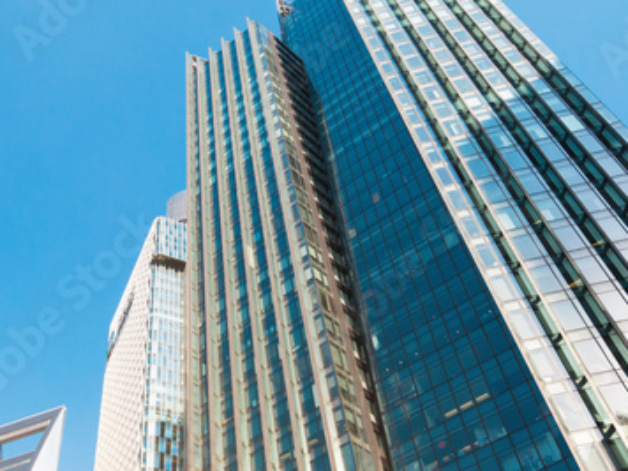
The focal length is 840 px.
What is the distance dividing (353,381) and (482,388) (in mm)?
12066

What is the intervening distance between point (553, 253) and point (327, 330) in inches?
713

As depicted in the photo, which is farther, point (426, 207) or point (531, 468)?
point (426, 207)

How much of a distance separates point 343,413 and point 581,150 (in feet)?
94.6

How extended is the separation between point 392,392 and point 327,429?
5.64 m

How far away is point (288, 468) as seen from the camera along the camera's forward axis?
6158cm

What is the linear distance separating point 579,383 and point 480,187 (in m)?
21.6

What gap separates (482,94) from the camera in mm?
81211

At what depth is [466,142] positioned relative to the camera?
74733 mm

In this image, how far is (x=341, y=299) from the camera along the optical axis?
241ft

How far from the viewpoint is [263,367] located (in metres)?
71.3

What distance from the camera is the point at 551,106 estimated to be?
75.6 meters

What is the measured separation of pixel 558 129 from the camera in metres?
73.1

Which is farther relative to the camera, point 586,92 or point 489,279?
point 586,92

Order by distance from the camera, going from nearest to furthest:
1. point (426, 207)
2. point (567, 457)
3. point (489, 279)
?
point (567, 457)
point (489, 279)
point (426, 207)

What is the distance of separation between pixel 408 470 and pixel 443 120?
3447 centimetres

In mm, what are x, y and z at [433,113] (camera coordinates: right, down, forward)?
(10796, -11183, 79901)

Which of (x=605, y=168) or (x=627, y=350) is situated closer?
(x=627, y=350)

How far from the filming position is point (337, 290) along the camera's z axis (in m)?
74.3

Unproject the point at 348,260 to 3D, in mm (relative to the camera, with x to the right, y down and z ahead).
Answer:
(3011, 2357, 78081)

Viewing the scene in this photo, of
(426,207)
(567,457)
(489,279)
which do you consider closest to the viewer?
(567,457)

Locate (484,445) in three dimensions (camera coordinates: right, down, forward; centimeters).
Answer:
(1043, 1310, 5304)

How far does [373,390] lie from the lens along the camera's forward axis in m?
65.0
